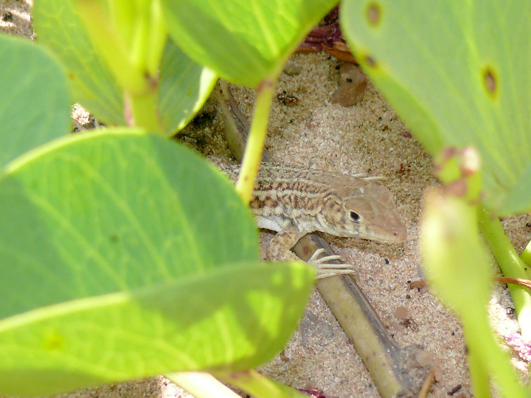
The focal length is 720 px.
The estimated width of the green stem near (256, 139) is 0.3 cm.
